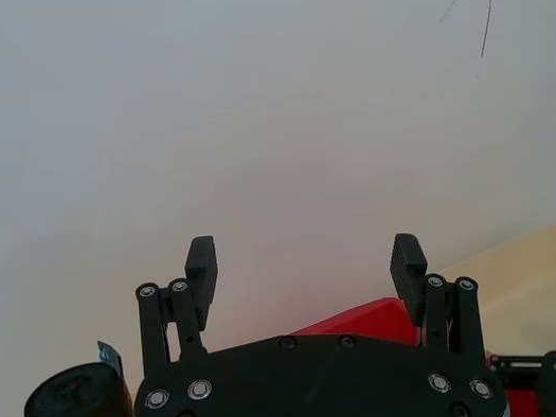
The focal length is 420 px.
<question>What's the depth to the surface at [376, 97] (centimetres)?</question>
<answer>45.0</answer>
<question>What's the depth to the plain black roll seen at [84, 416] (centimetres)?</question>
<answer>22.2</answer>
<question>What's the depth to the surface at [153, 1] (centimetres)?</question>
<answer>33.6</answer>
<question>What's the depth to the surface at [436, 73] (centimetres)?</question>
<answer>47.2</answer>
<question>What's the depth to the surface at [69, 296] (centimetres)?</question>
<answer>36.6</answer>
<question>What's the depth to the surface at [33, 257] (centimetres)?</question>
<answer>34.5</answer>
